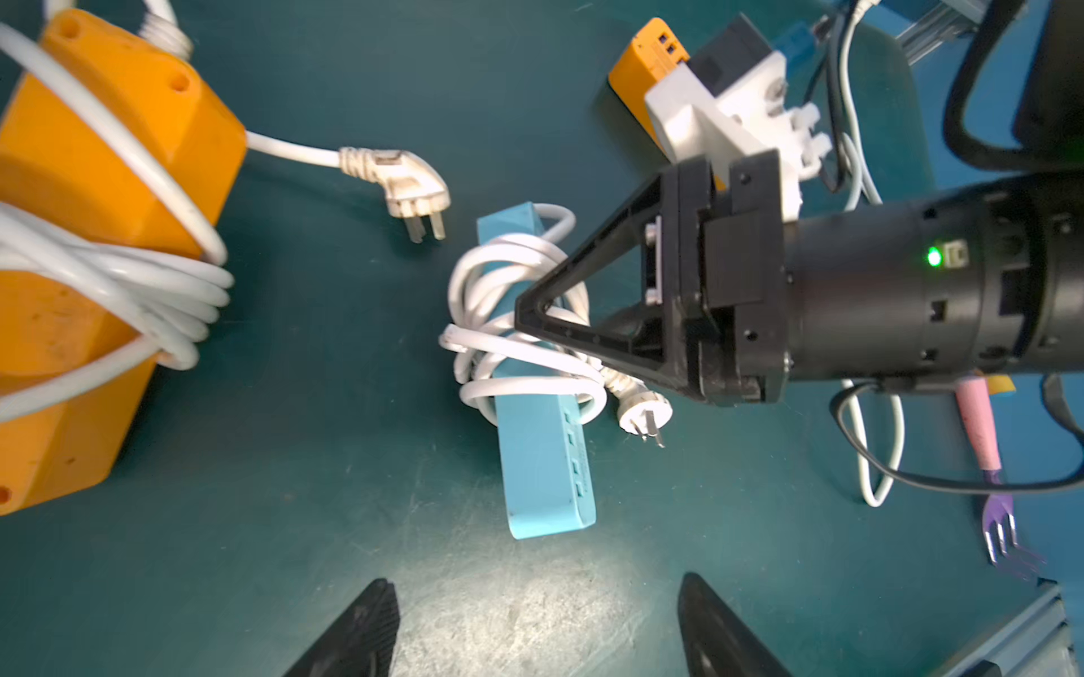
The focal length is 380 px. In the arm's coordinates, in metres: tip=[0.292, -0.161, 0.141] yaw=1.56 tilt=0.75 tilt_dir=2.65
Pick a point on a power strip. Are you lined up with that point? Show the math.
Power strip: pixel (545, 468)
Spot straight below the gripper: (442, 503)
Error right in the image ≈ 0.026 m
Error up in the image ≈ 0.022 m
Image right, in the arm's axes = (cos(yaw), sin(yaw)) = (cos(1.56), sin(1.56)) = (0.011, 1.000)
Image up, in the arm's axes = (-sin(yaw), cos(yaw)) = (-1.000, 0.011)
Move = error right × image right + error up × image up = 0.026 × (0.011, 1.000) + 0.022 × (-1.000, 0.011) = (-0.022, 0.026) m
Goal = tip + move = (0.292, -0.161) + (-0.022, 0.026) = (0.270, -0.135) m
Distance to move = √((-0.022)² + 0.026²) = 0.034 m
Lined up (within 0.02 m)? 0.034 ≥ 0.02, so no
